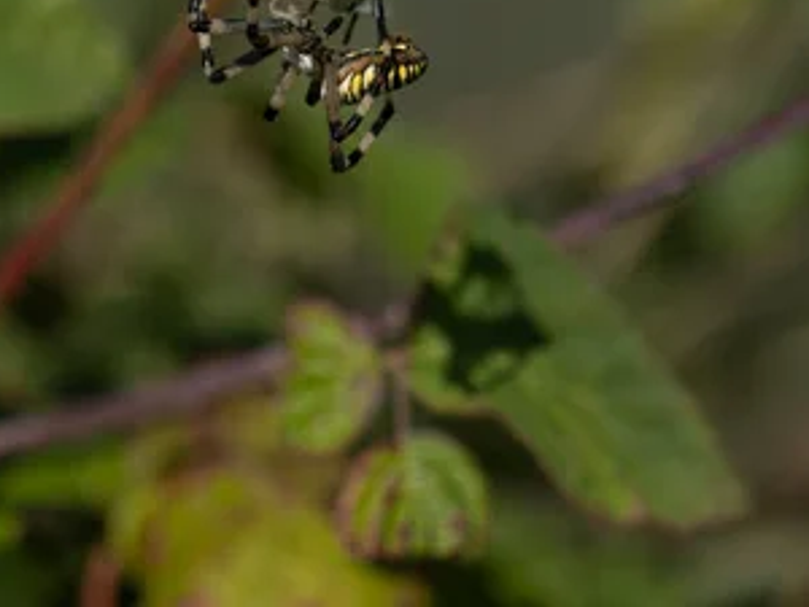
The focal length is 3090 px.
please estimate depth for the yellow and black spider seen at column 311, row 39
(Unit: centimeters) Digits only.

45.6

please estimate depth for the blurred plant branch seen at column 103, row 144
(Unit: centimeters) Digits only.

46.2

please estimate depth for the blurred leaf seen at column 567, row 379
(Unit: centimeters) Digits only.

42.2

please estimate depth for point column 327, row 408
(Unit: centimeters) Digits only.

41.1

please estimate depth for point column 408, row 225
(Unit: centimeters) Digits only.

54.7

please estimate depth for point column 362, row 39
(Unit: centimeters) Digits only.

44.7

